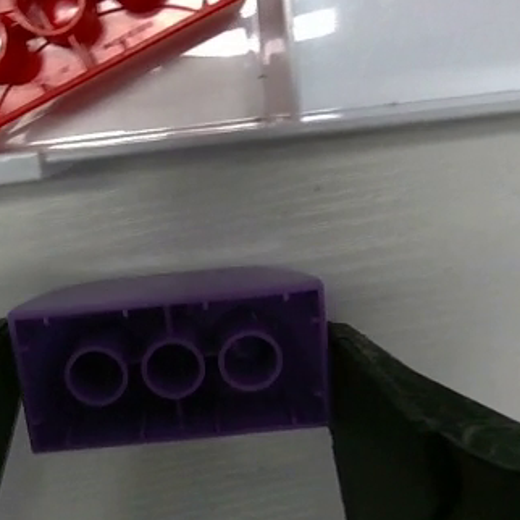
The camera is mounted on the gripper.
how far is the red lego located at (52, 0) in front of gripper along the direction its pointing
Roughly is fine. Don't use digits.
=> thirty millimetres
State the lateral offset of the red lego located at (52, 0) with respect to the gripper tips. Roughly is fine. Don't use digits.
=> left: twenty-one millimetres
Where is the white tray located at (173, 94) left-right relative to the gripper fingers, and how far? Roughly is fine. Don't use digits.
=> right: one millimetre
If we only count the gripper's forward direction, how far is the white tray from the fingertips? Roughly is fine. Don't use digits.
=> thirty-two millimetres
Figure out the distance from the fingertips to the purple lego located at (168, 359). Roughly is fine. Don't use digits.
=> twenty-two millimetres
